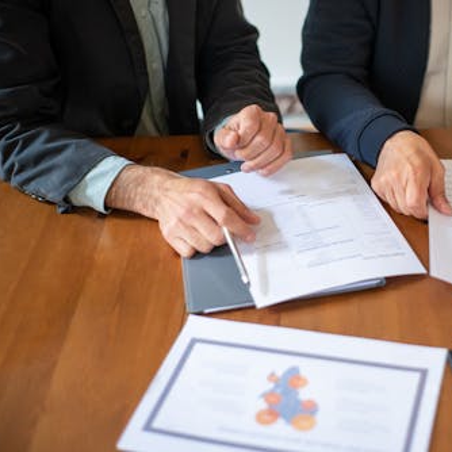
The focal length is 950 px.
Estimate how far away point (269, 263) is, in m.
1.177
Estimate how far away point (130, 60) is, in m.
1.466
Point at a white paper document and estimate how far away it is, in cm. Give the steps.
Pixel: (317, 230)
Edge pixels: (214, 179), (422, 265)
Span in pixels = sqrt((422 - 214)**2 + (265 - 179)**2) = 225 px
Physical span ~ 28.9 cm
Distance = focal length * physical span / span in pixels = 950 * 28.9 / 225 = 122.0 cm
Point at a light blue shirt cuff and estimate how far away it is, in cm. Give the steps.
Pixel: (98, 183)
Edge pixels: (77, 206), (121, 157)
Span in pixels = sqrt((121 - 77)**2 + (206 - 157)**2) = 66 px
Physical span ~ 8.8 cm
Distance = focal length * physical span / span in pixels = 950 * 8.8 / 66 = 126.7 cm
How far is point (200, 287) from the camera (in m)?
1.159
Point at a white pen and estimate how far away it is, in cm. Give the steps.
Pixel: (236, 256)
Edge pixels: (223, 226), (248, 284)
Span in pixels = sqrt((248 - 223)**2 + (284 - 226)**2) = 63 px
Physical span ~ 7.8 cm
Distance = focal length * physical span / span in pixels = 950 * 7.8 / 63 = 117.6 cm
